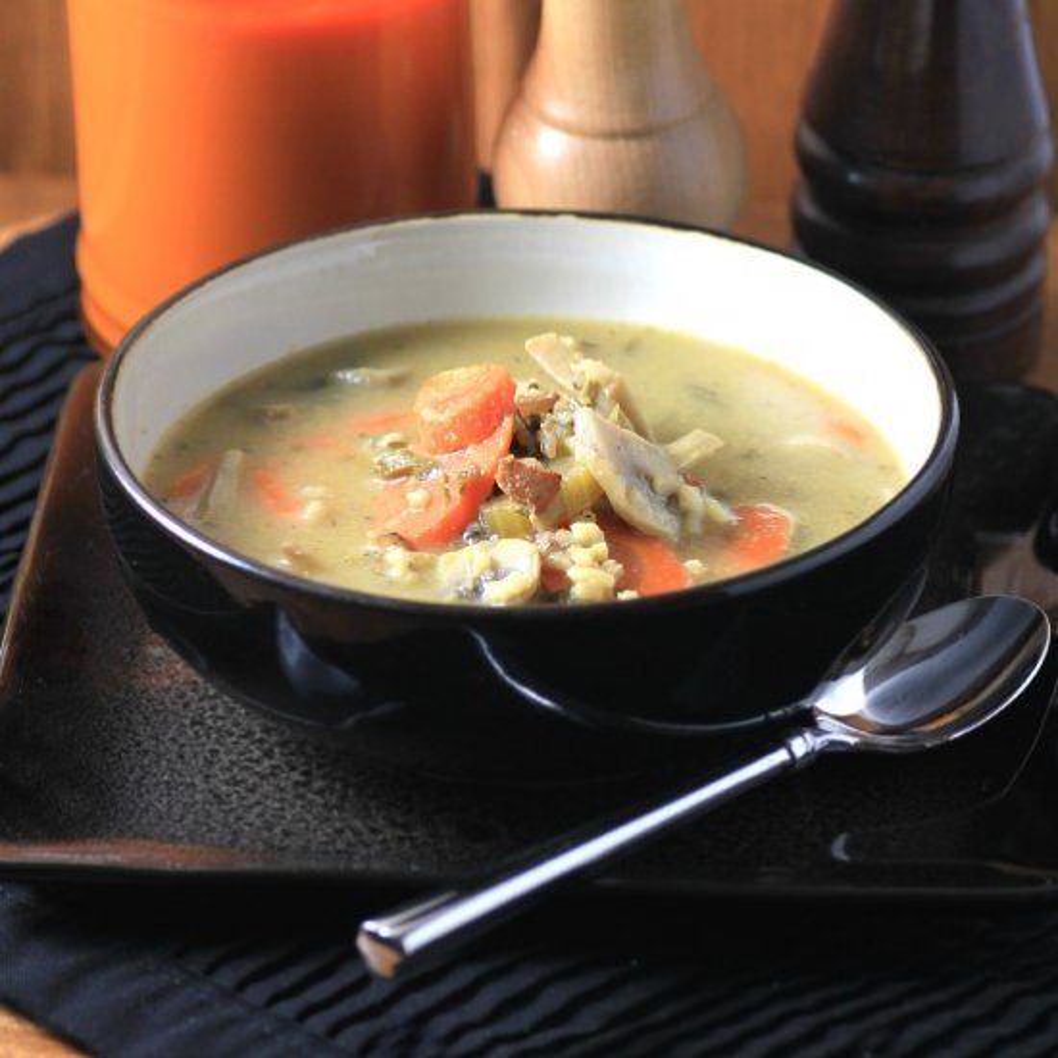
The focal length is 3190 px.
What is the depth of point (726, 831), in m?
0.574
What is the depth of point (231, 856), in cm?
56.4
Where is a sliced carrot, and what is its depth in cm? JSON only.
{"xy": [443, 493], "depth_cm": 62.2}
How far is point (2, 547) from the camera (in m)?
0.693
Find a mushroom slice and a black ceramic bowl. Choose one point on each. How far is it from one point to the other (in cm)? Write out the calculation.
Mushroom slice: at (629, 474), depth: about 61.1 cm
Black ceramic bowl: at (524, 647), depth: about 54.7 cm
Gap across the image: about 3.7 cm
Depth gap = 61.1 - 54.7 = 6.4 cm
Straight-line distance = sqrt(gap across the image^2 + depth gap^2) = sqrt(3.7^2 + 6.4^2) = 7.4 cm
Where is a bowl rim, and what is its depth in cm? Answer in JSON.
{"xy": [531, 616], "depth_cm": 54.3}
